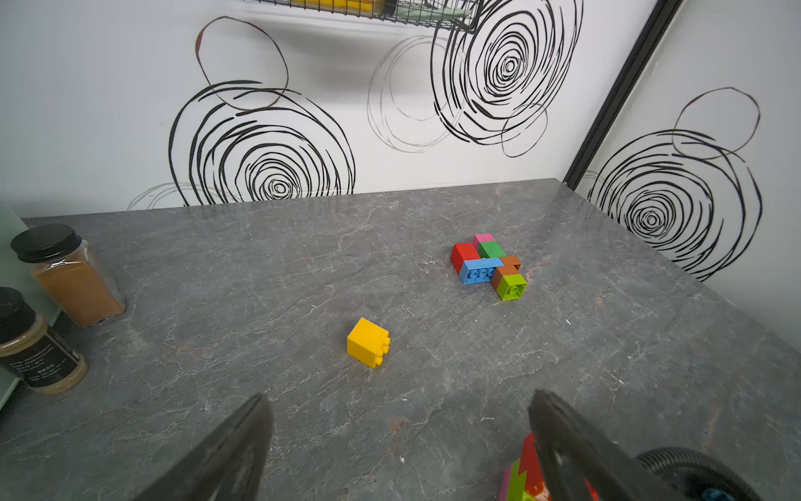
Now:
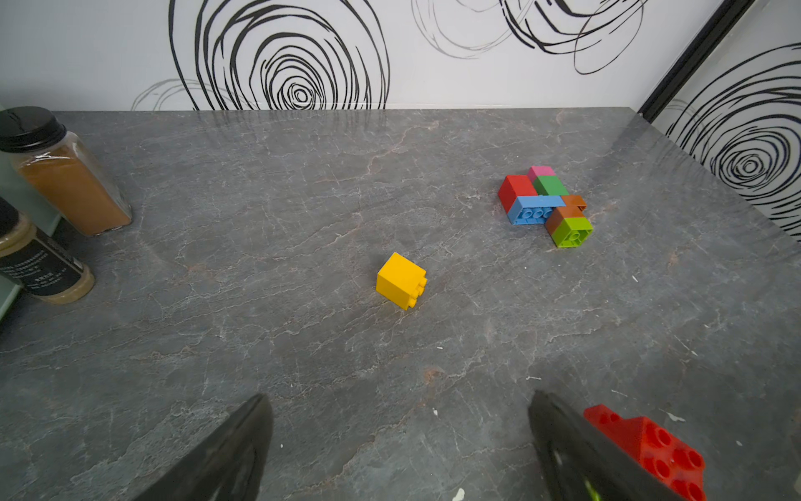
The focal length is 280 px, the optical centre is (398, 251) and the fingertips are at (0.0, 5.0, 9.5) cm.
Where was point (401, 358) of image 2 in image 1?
[371, 412]
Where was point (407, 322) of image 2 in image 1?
[375, 379]
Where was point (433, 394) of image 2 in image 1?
[399, 443]
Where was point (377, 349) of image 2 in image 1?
[348, 407]
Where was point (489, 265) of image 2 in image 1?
[445, 321]
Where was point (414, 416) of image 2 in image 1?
[383, 465]
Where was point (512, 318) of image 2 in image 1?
[466, 366]
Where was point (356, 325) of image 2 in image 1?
[330, 386]
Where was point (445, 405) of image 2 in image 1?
[410, 452]
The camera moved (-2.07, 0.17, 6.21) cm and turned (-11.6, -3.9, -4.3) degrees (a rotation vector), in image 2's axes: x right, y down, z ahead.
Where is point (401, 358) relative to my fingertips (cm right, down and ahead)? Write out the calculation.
Same point in image 1: (371, 412)
Lens distortion: small
Corrected for the turn = (371, 412) rotated by (11.6, 3.9, 4.3) degrees = (383, 342)
Parallax in x = 383 - 401 = -18 px
Pixels from centre = 383 - 398 = -15 px
Depth = (focal length * move right - pixels from centre * move ahead) / parallax = (280 * (-2.07) - (-15) * 6.21) / (-18) = (-579.6 - (-93.15)) / (-18) = -486.45 / (-18) = 27.0 cm
Right of the camera ~ 0.4 cm
Down from the camera ~ 9.6 cm
From the fingertips = (right, down, depth) - fingertips = (0.4, 9.6, 27.0) - (0.0, 5.0, 9.5) = (0.4, 4.6, 17.5) cm
Would the fingertips close on that exact spot? no
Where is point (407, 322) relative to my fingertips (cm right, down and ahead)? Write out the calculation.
Same point in image 1: (375, 379)
Lens distortion: small
Corrected for the turn = (375, 379) rotated by (11.6, 3.9, 4.3) degrees = (388, 314)
Parallax in x = 388 - 407 = -19 px
Pixels from centre = 388 - 398 = -10 px
Depth = (focal length * move right - pixels from centre * move ahead) / parallax = (280 * (-2.07) - (-10) * 6.21) / (-19) = (-579.6 - (-62.1)) / (-19) = -517.5 / (-19) = 27.2 cm
Right of the camera ~ 0.9 cm
Down from the camera ~ 6.4 cm
From the fingertips = (right, down, depth) - fingertips = (0.9, 6.4, 27.2) - (0.0, 5.0, 9.5) = (0.9, 1.4, 17.7) cm
Would the fingertips close on that exact spot? no
